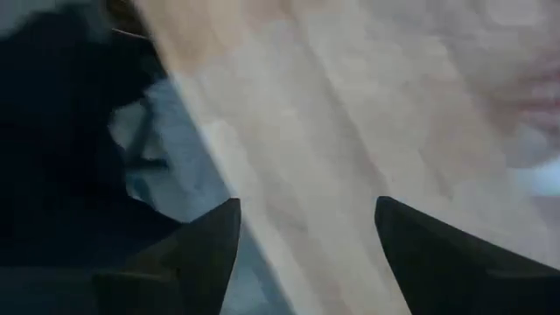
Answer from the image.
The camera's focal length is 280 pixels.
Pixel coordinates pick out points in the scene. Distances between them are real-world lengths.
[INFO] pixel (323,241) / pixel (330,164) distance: 6.9 cm
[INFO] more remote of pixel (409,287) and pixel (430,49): pixel (430,49)
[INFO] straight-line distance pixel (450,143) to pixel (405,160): 3.3 cm
